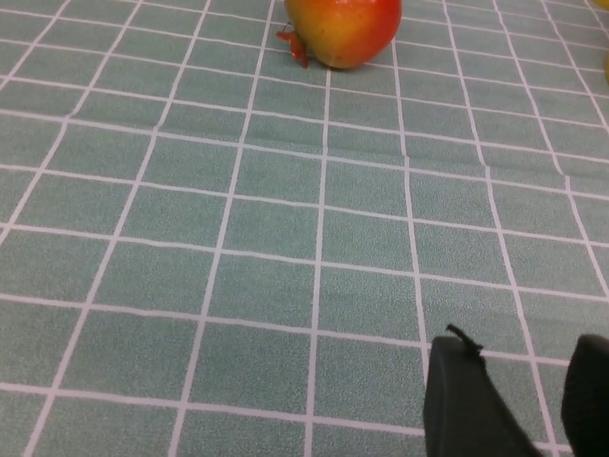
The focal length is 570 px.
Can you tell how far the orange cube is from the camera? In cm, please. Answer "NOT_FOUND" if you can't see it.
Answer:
NOT_FOUND
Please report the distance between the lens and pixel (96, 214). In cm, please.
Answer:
approx. 27.9 cm
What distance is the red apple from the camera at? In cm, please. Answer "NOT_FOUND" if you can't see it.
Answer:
approx. 36.4 cm
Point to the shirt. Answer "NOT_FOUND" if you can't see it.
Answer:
NOT_FOUND
